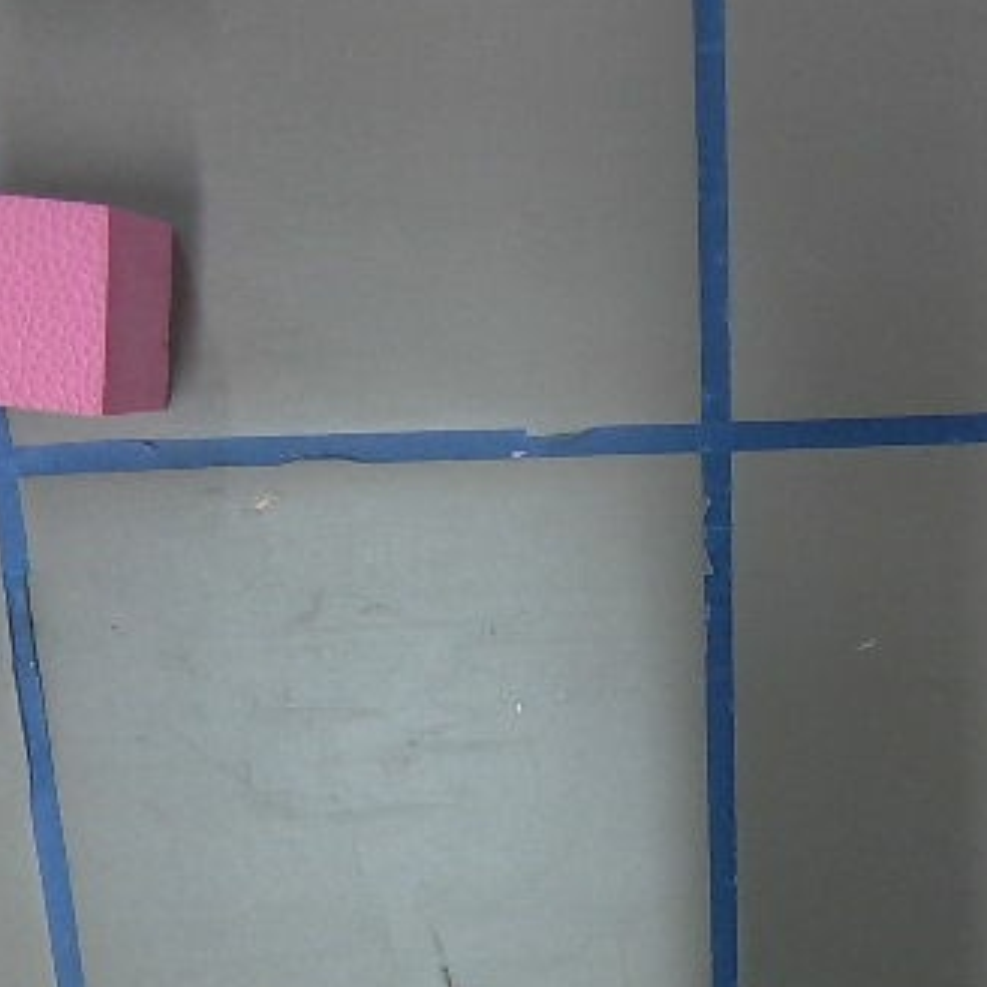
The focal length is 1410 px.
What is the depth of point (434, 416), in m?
0.474
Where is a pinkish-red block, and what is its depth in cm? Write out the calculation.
Position in the image: (25, 299)
Edges: (21, 411), (43, 196)
Span in pixels = √((43 - 21)² + (411 - 196)²) = 216 px
True span ≈ 6.1 cm
Depth = focal length × true span / span in pixels = 1410 × 6.1 / 216 = 39.8 cm
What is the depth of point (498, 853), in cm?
51.4
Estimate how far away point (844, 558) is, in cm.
48.9
